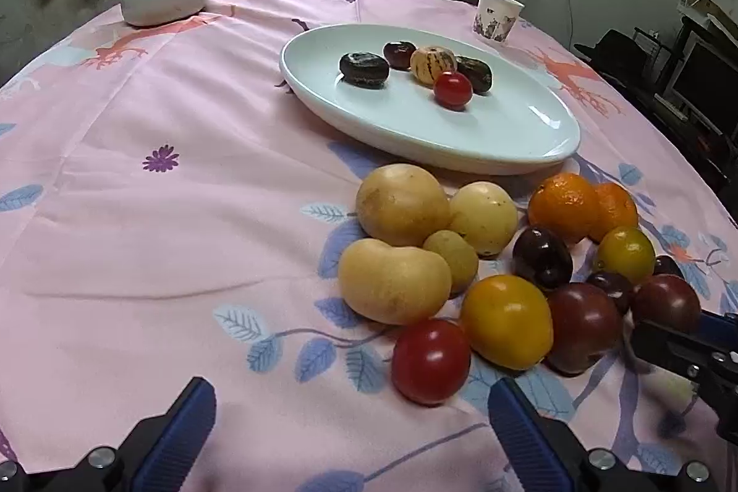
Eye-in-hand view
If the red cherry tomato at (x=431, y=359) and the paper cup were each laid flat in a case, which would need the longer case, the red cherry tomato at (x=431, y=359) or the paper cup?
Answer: the paper cup
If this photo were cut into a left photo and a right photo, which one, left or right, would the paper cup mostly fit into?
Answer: right
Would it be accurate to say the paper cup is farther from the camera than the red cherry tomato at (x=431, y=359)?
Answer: yes
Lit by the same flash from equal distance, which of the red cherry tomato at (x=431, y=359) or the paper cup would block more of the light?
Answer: the paper cup
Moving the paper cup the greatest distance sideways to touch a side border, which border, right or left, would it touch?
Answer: left
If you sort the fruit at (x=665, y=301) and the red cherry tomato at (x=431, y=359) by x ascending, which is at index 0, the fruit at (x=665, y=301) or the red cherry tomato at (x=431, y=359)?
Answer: the red cherry tomato
